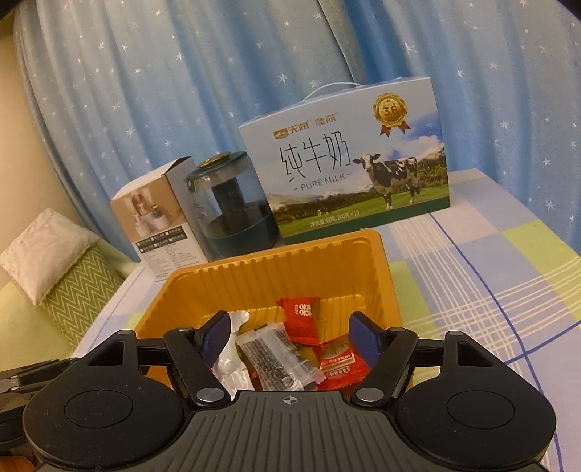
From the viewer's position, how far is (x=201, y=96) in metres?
0.604

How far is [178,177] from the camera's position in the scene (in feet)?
1.365

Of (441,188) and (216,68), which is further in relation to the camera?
(216,68)

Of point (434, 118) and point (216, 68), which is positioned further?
point (216, 68)

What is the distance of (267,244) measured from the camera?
0.425m

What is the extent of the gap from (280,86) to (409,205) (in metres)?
0.443

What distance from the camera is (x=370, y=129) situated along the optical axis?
32.0cm

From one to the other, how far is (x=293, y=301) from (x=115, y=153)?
1.029 meters

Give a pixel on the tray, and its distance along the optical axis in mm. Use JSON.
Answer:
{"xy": [254, 279], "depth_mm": 315}

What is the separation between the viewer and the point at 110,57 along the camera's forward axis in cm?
57.1

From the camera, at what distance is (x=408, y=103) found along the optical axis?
295mm

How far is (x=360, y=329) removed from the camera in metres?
0.116

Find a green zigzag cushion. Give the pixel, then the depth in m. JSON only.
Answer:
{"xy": [73, 283], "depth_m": 0.846}

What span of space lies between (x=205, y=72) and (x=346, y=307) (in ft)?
2.132

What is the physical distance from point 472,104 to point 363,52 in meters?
0.248

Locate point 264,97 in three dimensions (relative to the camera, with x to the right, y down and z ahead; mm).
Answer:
(-62, -380, 594)

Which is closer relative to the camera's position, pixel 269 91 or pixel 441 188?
pixel 441 188

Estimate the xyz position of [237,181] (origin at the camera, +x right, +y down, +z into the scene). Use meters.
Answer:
(-0.081, -0.107, 0.405)

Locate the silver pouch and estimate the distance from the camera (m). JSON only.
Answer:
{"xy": [230, 354], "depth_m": 0.248}

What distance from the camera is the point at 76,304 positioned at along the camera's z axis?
2.749 feet

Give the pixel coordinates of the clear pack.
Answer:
(275, 357)
